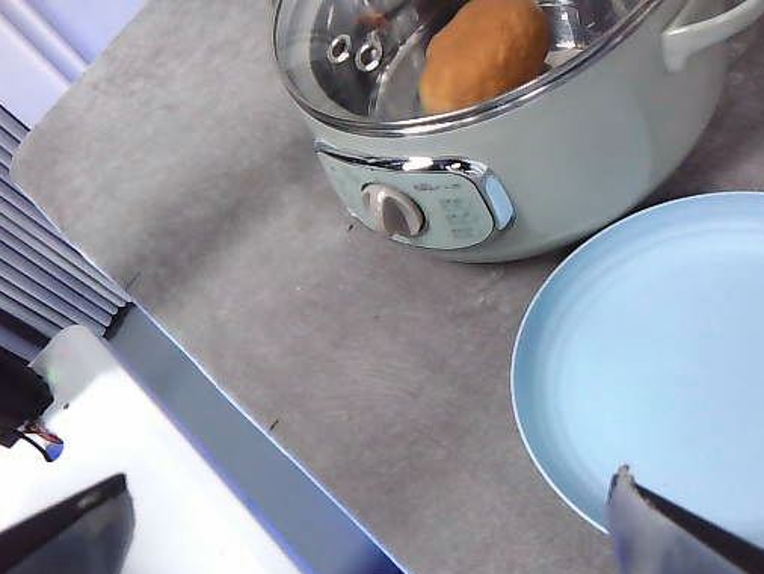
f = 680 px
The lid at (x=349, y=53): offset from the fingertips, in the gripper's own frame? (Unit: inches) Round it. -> left: 1 in; up: 4 in; forward: 14 in
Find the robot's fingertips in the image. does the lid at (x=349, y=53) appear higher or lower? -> higher
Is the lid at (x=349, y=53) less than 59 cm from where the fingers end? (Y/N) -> Y
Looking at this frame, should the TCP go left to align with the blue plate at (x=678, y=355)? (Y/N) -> N
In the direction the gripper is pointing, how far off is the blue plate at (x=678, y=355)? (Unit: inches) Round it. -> 9 in
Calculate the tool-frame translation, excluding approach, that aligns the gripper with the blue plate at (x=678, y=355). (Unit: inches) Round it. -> right: 6 in; down: 2 in
